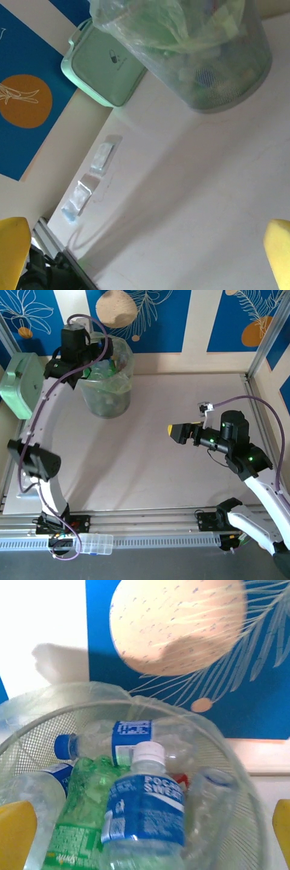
[INFO] fingertip-to-plastic bottles at 144,812 lateral offset: 0.6 centimetres to the left
